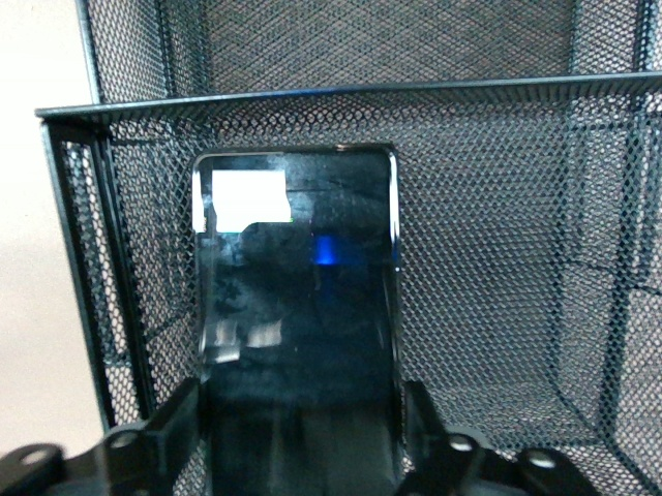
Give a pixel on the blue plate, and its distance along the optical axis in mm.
I'd need a view that shows the blue plate, and this one doesn't.
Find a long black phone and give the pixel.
297,311
